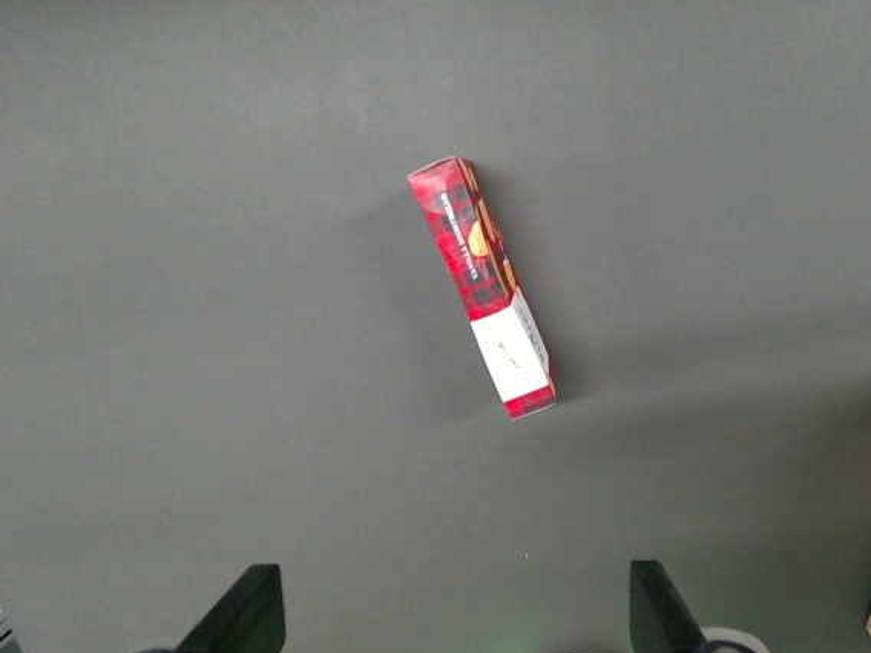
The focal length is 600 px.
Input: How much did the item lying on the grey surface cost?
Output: The photo can't tell me what it cost.
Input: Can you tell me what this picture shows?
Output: A slim box with a red plaid pattern and a white panel lies on a plain grey surface, with two dark gripper fingers visible at the bottom edge.
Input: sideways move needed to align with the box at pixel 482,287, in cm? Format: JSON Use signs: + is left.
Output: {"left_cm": -0.4}
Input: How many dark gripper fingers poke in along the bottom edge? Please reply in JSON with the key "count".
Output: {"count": 2}
